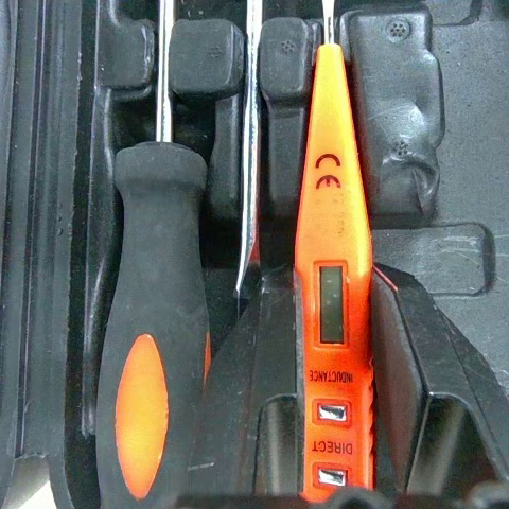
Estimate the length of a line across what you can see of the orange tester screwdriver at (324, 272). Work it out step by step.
Real span ~ 1.6 cm
Edge pixels: (294, 273), (370, 272)
Apparent span = sqrt((370 - 294)**2 + (273 - 272)**2) = 76 px
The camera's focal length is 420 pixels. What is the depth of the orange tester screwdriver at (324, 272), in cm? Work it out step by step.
Distance = focal length * real span / apparent span = 420 * 1.6 / 76 = 8.8 cm
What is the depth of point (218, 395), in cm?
6.1
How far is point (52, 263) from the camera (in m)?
0.094
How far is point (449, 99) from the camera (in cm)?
11.1
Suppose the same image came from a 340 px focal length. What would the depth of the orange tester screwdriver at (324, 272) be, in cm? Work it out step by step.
Distance = focal length * real span / apparent span = 340 * 1.6 / 76 = 7.2 cm
